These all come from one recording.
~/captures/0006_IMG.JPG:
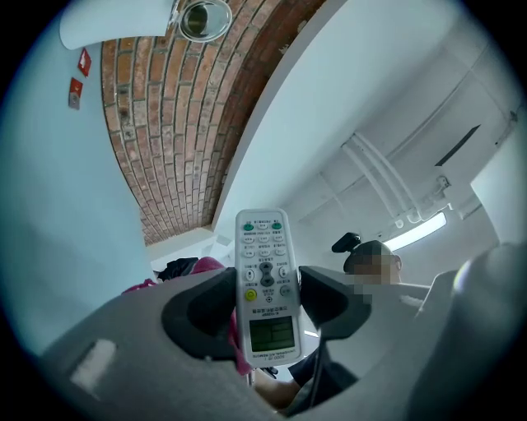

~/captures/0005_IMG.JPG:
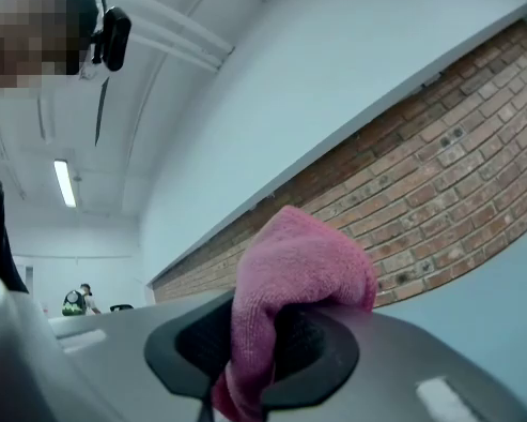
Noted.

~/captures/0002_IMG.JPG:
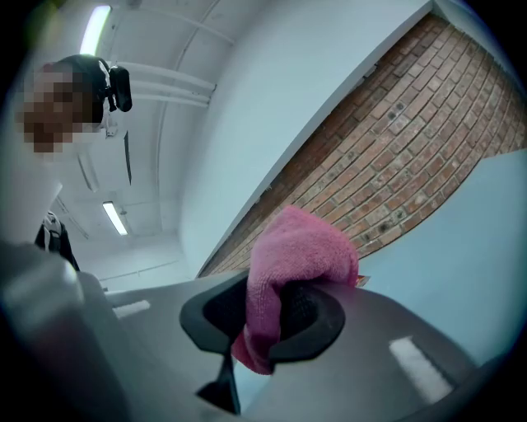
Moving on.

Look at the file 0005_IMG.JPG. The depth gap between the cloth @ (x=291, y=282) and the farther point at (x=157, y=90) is 134.8 cm.
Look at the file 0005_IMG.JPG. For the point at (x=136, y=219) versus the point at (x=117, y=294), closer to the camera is the point at (x=117, y=294).
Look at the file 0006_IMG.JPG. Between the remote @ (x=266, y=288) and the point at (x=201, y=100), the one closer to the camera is the remote @ (x=266, y=288).
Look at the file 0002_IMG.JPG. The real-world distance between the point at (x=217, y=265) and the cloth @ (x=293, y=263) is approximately 206.2 cm.
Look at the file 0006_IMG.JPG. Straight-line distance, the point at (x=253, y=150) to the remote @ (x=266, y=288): 75.2 cm.
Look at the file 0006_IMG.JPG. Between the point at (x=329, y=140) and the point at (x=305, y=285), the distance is 144.9 cm.
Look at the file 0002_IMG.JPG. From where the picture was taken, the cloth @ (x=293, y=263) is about 7.6 cm away.
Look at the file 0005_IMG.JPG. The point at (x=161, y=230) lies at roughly 186.1 cm from the camera.
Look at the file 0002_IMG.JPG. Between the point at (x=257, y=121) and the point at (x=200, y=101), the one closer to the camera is the point at (x=257, y=121).
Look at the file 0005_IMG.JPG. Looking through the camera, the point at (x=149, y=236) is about 245.8 cm away.
